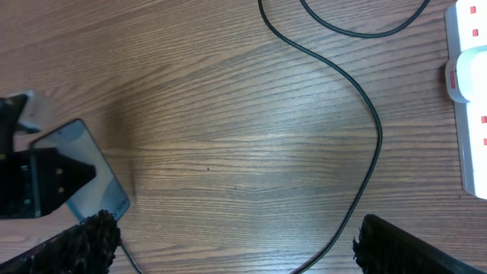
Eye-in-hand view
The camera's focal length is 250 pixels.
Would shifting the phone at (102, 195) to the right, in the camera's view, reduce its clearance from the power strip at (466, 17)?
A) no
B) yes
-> B)
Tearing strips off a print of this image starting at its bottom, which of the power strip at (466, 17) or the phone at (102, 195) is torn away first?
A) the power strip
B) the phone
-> B)
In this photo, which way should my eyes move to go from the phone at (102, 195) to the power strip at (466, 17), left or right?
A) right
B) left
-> A)
